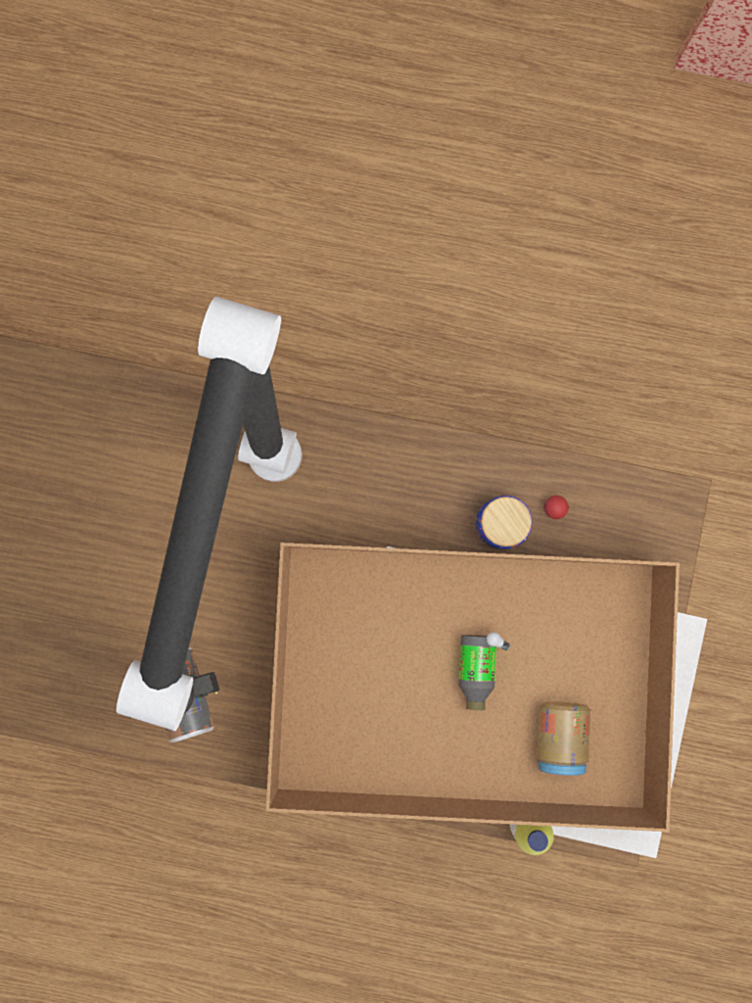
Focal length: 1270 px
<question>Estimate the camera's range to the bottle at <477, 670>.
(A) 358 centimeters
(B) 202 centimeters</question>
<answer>(B) 202 centimeters</answer>
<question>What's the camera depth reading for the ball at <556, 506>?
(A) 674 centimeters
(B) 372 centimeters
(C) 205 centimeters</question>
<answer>(C) 205 centimeters</answer>
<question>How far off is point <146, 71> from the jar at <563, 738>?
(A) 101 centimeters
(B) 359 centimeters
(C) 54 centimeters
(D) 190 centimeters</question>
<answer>(D) 190 centimeters</answer>
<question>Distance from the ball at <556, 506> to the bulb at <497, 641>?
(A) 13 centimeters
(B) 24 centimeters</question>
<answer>(B) 24 centimeters</answer>
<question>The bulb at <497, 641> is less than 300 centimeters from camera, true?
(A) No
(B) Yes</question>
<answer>(B) Yes</answer>
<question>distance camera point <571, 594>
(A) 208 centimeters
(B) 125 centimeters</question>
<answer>(A) 208 centimeters</answer>
